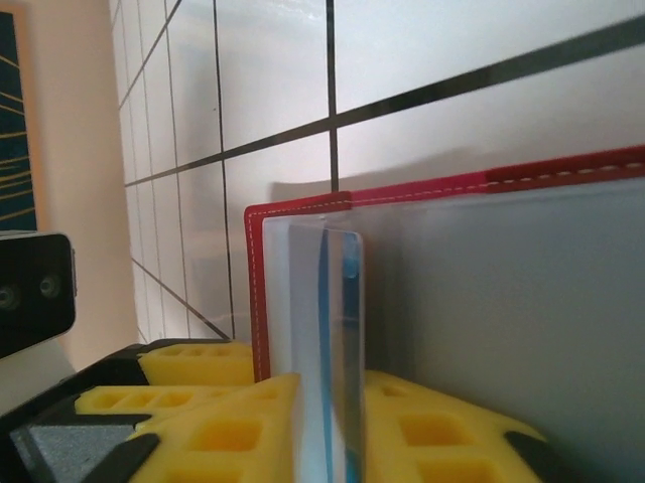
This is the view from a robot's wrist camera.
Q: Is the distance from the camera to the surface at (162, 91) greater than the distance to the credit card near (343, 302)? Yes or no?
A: Yes
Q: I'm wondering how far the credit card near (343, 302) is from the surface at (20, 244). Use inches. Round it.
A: roughly 5 inches
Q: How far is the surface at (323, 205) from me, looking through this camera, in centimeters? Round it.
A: Looks like 12 centimeters.
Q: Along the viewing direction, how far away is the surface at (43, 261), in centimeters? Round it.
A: It's 15 centimeters away.
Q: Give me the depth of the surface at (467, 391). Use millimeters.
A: 84 millimeters from the camera.
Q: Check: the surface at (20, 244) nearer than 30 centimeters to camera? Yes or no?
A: Yes
